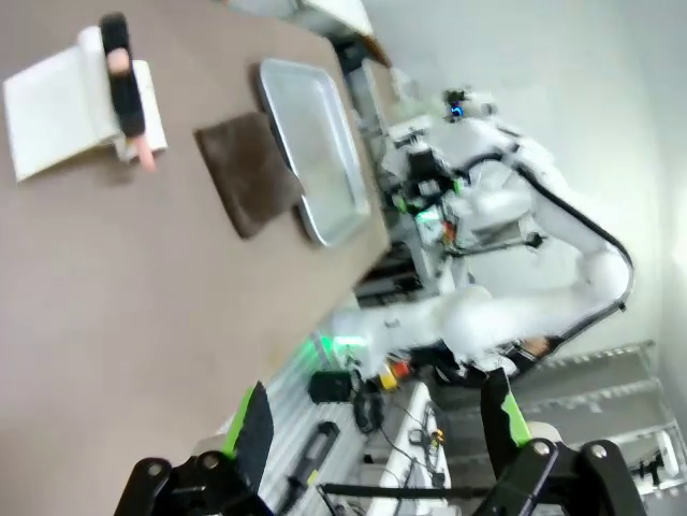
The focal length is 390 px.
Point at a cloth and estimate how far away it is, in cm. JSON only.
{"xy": [251, 183], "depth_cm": 54.1}
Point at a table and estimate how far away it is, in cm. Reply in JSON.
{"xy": [107, 300], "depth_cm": 32.6}
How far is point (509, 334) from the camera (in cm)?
77.8
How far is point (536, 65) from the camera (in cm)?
279.4
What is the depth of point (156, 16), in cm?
41.3
